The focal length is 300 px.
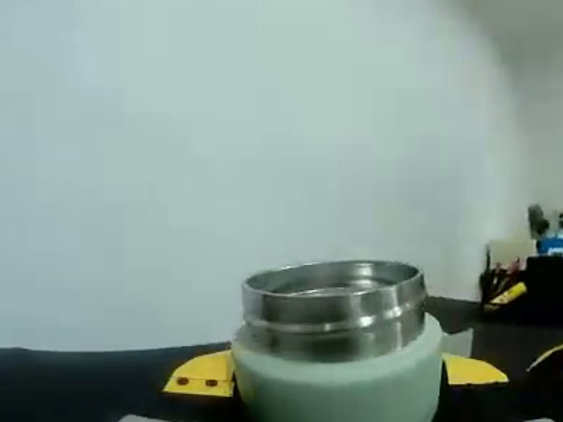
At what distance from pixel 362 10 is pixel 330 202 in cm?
68.0

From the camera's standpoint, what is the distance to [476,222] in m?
1.068

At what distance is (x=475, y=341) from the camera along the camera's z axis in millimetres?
400

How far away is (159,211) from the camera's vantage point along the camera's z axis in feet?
1.630

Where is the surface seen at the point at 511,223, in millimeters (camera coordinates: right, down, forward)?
(1298, 61, 1318)

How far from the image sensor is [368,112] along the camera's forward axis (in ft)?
2.532

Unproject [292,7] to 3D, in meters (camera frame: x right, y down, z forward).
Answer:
(0.006, -0.547, 0.665)

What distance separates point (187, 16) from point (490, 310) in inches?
36.65

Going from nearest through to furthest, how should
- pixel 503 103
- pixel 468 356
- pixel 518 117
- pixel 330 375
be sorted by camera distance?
pixel 330 375 → pixel 468 356 → pixel 503 103 → pixel 518 117

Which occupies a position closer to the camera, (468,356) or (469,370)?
(469,370)

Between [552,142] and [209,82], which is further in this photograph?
[552,142]

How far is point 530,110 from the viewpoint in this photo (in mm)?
1625

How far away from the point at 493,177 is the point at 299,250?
1.188 meters

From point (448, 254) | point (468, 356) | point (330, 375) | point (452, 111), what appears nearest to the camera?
point (330, 375)

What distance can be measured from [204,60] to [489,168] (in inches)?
52.55

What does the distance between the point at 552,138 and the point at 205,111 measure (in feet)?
7.842

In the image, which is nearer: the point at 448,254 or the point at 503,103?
the point at 448,254

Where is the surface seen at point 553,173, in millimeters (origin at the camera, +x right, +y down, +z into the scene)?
(1999, -320, 1505)

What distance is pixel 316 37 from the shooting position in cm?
69.9

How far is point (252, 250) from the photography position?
58.2cm

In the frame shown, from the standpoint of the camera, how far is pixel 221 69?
0.565m

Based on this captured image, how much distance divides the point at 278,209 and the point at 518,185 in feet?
5.609

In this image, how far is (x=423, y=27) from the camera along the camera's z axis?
98.9 cm
